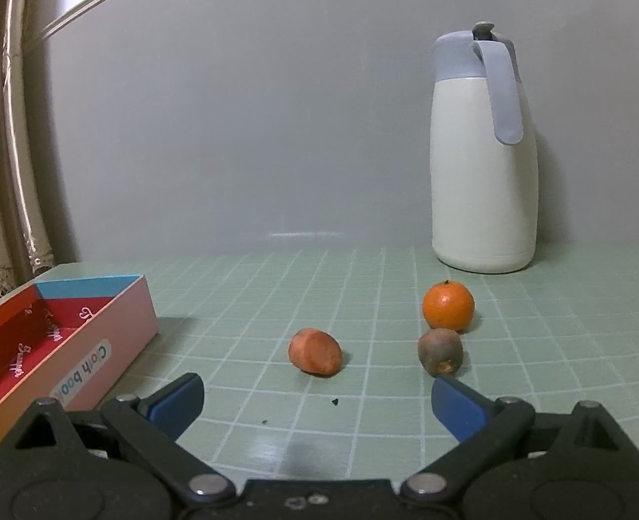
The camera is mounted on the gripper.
Of the white jug located at (485,171) and the tangerine located at (448,305), the one nearer the lens is the tangerine.
In camera coordinates, the green table located at (577,351) has a depth of twenty-two centimetres.
From the camera's viewpoint, the closer of the spot at pixel (56,252) and the brownish fruit located at (440,351) is the brownish fruit located at (440,351).
The spot at pixel (584,39) lies at roughly thirty-six centimetres from the camera.
The spot at pixel (56,252) and the white jug located at (485,171) sit about eighty-three centimetres from each other.
Measured from the camera, the closer of the spot at pixel (326,166) and the spot at pixel (277,457) is the spot at pixel (277,457).
